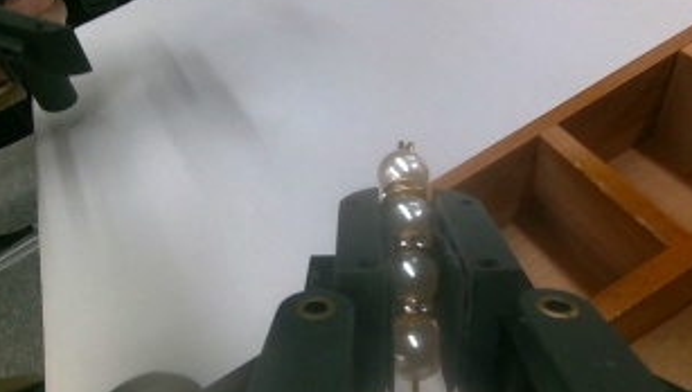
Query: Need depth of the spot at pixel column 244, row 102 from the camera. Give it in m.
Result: 0.304 m.
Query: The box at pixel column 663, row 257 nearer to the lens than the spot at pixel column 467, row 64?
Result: Yes.
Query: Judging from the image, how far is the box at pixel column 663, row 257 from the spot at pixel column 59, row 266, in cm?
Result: 27.3 cm.
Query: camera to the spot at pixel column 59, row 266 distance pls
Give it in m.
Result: 0.262 m.
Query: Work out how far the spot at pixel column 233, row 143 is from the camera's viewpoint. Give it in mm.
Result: 285 mm.
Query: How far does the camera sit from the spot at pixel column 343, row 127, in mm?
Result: 269 mm.
